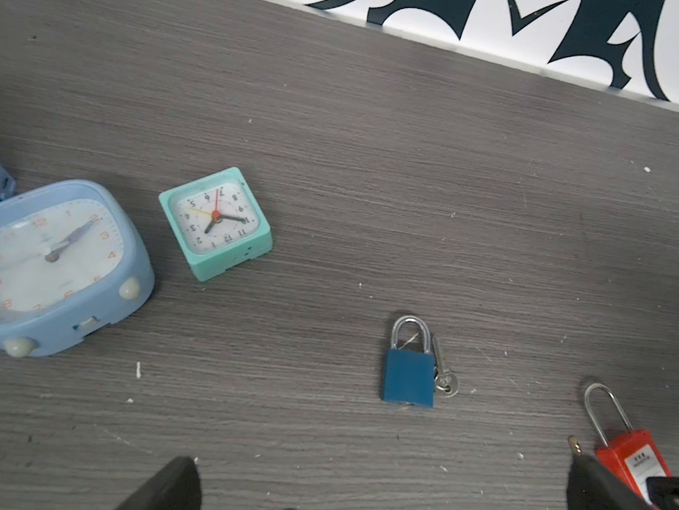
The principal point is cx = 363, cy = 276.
Operator: Estimate the position of the key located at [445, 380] with respect to the gripper's fingertips: three numbers x, y, z in meters, camera axes x right, y down, z forward.
Robot: 0.052, 0.031, 0.193
Operator: Give three numbers, x, y, z, in meters: the position of the blue padlock relative to the camera, with axes x right, y down, z forward.
Robot: 0.024, 0.070, 0.276
